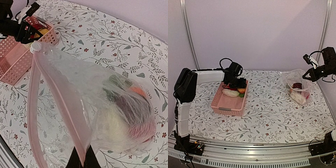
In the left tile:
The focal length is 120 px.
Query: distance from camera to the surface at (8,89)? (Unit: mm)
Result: 428
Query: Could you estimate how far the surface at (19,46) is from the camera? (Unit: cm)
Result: 49.8
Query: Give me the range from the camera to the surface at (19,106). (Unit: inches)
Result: 15.5
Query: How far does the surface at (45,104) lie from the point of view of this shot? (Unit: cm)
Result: 38.3
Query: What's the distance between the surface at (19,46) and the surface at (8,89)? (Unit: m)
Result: 0.213
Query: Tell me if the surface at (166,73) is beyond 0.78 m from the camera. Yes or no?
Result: No
